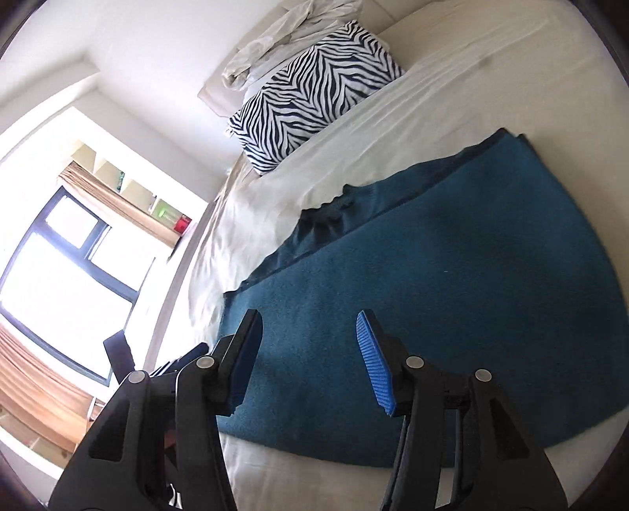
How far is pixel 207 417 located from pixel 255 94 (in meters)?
0.88

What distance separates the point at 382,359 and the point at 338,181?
316mm

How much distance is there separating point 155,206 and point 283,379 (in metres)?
2.62

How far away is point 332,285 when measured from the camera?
0.782 ft

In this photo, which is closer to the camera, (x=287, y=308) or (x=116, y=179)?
(x=287, y=308)

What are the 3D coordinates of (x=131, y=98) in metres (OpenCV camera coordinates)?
(-1.690, -1.481, 1.518)

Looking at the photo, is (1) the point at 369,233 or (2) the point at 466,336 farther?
(1) the point at 369,233

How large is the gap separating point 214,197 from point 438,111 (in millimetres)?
2194

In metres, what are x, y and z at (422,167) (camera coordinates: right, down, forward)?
(0.124, -0.090, 0.227)

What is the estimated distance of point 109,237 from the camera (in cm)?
209.8

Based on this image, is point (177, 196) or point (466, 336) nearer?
point (466, 336)

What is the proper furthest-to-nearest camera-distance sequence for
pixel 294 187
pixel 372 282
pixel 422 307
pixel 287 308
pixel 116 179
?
pixel 116 179
pixel 294 187
pixel 287 308
pixel 372 282
pixel 422 307

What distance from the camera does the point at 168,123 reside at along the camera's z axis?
1.79 m

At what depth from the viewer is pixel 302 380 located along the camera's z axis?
0.640ft

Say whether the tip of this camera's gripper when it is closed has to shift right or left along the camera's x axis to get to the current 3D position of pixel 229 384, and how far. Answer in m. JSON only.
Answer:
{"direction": "left", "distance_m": 0.026}

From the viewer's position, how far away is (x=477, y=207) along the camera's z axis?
0.519 ft

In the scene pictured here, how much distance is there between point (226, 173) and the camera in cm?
224.3

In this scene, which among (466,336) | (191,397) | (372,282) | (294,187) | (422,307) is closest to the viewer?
(191,397)

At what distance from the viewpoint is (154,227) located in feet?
7.55

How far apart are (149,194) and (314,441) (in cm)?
277.9

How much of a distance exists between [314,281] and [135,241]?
2.79m

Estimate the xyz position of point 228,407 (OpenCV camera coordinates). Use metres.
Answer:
(-0.024, 0.049, 0.062)

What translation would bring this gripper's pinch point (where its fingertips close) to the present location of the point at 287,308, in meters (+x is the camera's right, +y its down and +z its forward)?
(-0.022, 0.029, 0.148)

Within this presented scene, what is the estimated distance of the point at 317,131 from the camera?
24.42 inches

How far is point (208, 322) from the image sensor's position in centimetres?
43.6

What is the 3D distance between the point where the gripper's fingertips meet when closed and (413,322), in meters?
0.08

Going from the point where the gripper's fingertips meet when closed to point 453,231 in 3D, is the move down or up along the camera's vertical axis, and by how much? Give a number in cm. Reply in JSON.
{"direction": "up", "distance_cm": 5.2}
